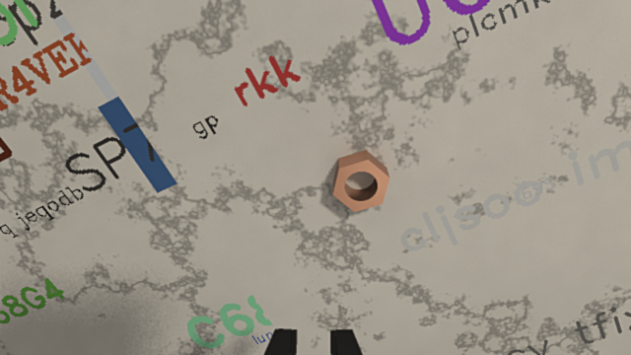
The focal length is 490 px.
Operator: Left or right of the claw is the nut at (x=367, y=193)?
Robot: right
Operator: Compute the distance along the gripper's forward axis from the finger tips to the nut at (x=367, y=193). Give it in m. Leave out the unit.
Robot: 0.070
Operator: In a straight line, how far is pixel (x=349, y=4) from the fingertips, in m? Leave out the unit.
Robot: 0.108
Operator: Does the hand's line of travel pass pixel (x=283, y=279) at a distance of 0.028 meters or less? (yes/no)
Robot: no
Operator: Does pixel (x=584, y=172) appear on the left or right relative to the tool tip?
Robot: right
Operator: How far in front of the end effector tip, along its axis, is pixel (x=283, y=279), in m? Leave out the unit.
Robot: 0.077
